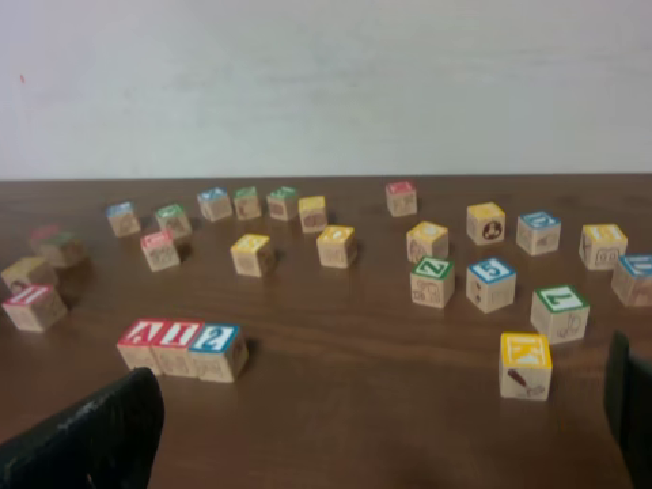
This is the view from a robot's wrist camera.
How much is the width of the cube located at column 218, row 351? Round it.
4 centimetres wide.

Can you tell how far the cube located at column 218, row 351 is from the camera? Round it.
I'd estimate 31 centimetres.

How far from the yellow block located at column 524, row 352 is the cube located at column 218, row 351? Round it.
21 centimetres or so.

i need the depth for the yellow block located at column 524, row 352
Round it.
Its depth is about 29 centimetres.

